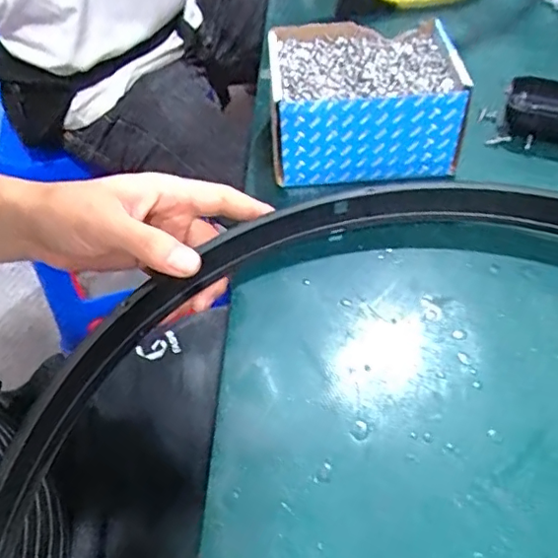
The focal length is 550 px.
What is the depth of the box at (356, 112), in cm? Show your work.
Edge pixels: (270, 102), (469, 102)
Physical span ≈ 15.2 cm
Apparent span = 469 - 270 = 199 px
Depth = focal length × physical span / apparent span = 550 × 15.2 / 199 = 42.0 cm
